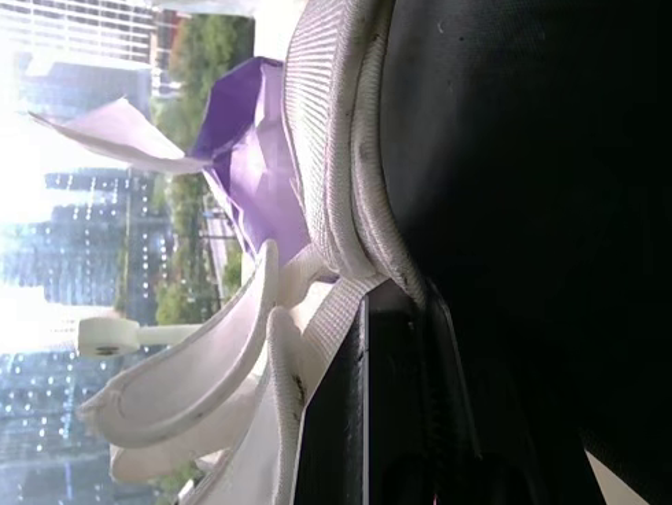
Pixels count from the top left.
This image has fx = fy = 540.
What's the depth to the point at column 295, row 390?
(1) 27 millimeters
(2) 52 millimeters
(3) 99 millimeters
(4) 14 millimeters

3

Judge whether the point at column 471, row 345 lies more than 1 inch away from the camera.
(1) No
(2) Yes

2

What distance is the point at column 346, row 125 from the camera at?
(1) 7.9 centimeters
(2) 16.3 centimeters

1

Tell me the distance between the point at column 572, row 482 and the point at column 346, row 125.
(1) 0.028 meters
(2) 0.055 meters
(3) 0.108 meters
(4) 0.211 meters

2

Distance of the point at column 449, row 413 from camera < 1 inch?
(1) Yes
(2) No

2

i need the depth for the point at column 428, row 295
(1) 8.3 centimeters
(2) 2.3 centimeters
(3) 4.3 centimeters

1

